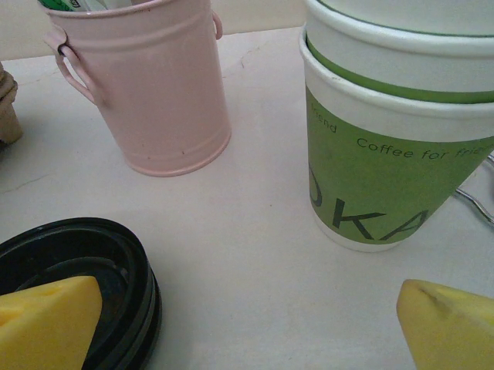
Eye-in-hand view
(1) I need to know whether the pink bucket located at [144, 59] is less than 20 centimetres from the hand's fingertips. True or false?
Solution: True.
